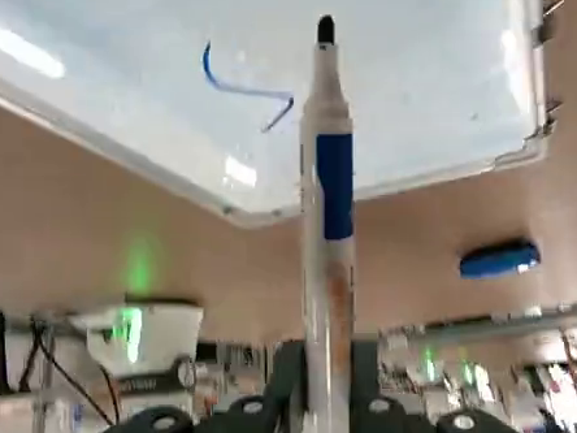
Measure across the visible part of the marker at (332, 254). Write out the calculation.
Real span ≈ 1.4 cm
Opposite edges: (302, 254), (354, 254)
Span in the image = 354 − 302 = 52 px
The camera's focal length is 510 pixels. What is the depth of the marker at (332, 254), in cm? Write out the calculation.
Depth = focal length × real span / span in the image = 510 × 1.4 / 52 = 13.7 cm
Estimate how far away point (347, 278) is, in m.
0.137
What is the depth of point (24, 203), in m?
0.440
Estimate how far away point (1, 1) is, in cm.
22.1
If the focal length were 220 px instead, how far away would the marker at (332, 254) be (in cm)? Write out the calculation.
Depth = focal length × real span / span in the image = 220 × 1.4 / 52 = 5.9 cm
